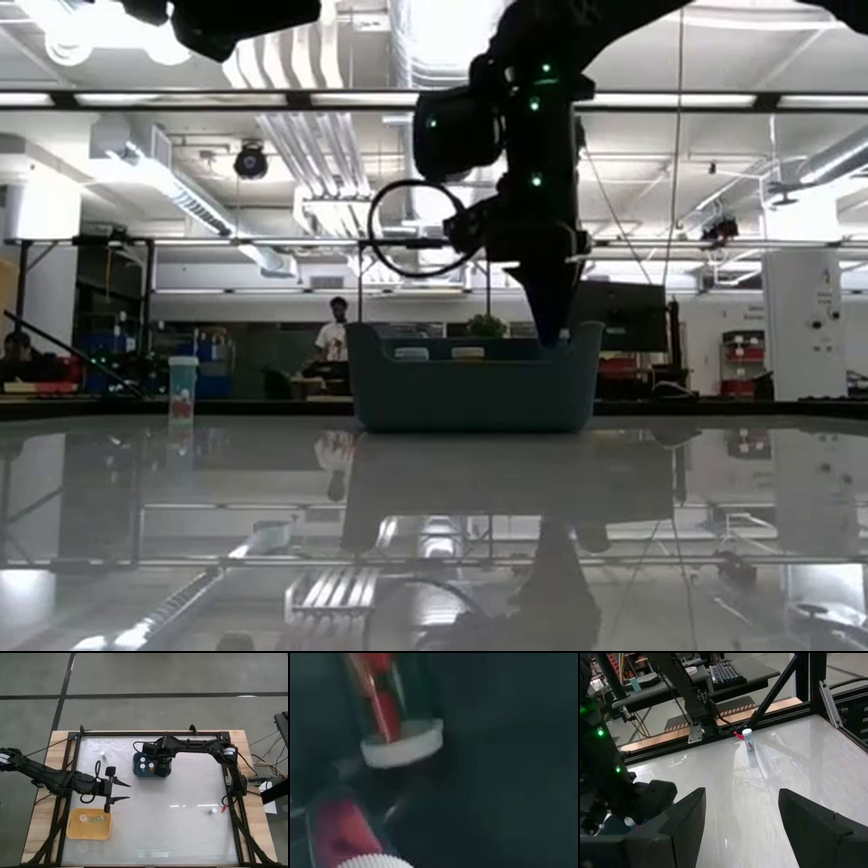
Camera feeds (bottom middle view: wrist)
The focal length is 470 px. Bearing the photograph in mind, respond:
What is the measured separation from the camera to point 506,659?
0.399 feet

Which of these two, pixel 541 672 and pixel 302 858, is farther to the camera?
pixel 302 858

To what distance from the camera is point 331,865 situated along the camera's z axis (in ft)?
0.348

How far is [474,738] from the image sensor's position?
144 millimetres

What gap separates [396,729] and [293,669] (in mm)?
39

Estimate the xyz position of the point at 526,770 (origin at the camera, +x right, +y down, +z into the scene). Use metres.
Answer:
(0.023, 0.003, 0.129)

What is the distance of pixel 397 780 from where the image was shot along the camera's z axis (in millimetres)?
171

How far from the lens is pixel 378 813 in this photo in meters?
0.174

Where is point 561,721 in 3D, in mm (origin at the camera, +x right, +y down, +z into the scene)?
(28, -8, 116)

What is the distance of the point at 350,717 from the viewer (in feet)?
0.535

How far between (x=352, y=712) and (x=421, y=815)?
0.138ft

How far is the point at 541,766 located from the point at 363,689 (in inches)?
2.45

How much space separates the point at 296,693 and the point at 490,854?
0.080m

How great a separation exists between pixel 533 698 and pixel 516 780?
24mm

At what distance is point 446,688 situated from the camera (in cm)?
14.7

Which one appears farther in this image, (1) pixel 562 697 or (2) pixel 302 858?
(2) pixel 302 858

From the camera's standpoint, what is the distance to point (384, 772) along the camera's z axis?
0.169 meters

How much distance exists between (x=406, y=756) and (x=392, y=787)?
2.5 cm

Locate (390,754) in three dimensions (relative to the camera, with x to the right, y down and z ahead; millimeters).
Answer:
(-14, -2, 149)

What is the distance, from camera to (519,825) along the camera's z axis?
0.134m
